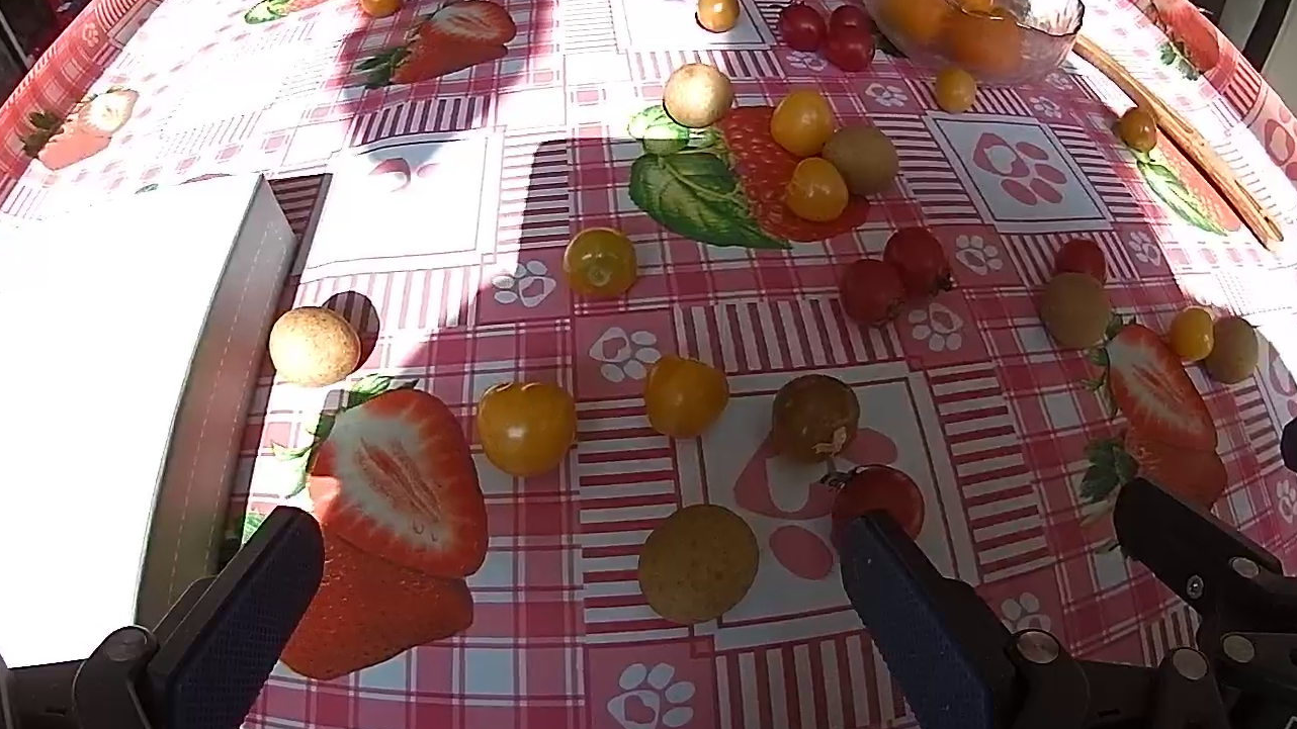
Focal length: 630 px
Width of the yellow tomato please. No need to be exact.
Roughly 24 millimeters.

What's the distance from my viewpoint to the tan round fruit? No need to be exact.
Roughly 120 millimeters.

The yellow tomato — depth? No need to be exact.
Roughly 143 millimeters.

